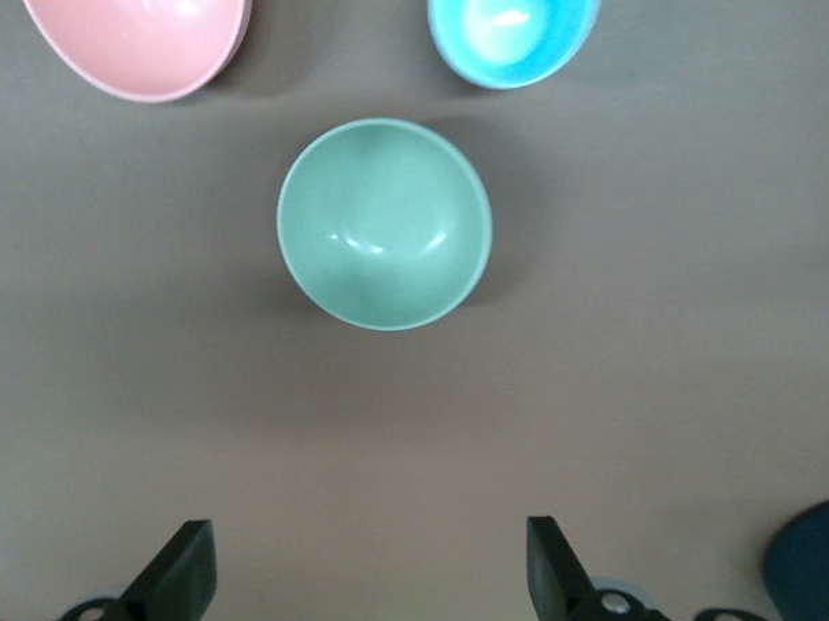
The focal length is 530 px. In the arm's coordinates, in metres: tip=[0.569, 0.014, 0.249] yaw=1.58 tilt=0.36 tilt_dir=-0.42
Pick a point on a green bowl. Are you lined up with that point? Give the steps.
Green bowl: at (384, 222)
Where the gripper would land: (437, 281)
Gap right in the image ≈ -0.039 m
Gap up in the image ≈ 0.034 m
Image right, in the arm's axes = (cos(yaw), sin(yaw)) = (cos(1.58), sin(1.58)) = (-0.009, 1.000)
Image up, in the arm's axes = (-sin(yaw), cos(yaw)) = (-1.000, -0.009)
Move = gap right × image right + gap up × image up = -0.039 × (-0.009, 1.000) + 0.034 × (-1.000, -0.009) = (-0.034, -0.039) m
Goal = tip + move = (0.569, 0.014) + (-0.034, -0.039) = (0.535, -0.025) m
Distance to move = √((-0.034)² + (-0.039)²) = 0.052 m
Lined up (within 0.02 m)? 0.052 ≥ 0.02, so no
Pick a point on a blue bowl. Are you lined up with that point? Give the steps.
Blue bowl: at (503, 44)
Where the gripper would land: (437, 281)
Gap right in the image ≈ 0.036 m
Gap up in the image ≈ 0.144 m
Image right, in the arm's axes = (cos(yaw), sin(yaw)) = (cos(1.58), sin(1.58)) = (-0.009, 1.000)
Image up, in the arm's axes = (-sin(yaw), cos(yaw)) = (-1.000, -0.009)
Move = gap right × image right + gap up × image up = 0.036 × (-0.009, 1.000) + 0.144 × (-1.000, -0.009) = (-0.144, 0.035) m
Goal = tip + move = (0.569, 0.014) + (-0.144, 0.035) = (0.425, 0.049) m
Distance to move = √((-0.144)² + 0.035²) = 0.148 m
Lined up (within 0.02 m)? 0.148 ≥ 0.02, so no
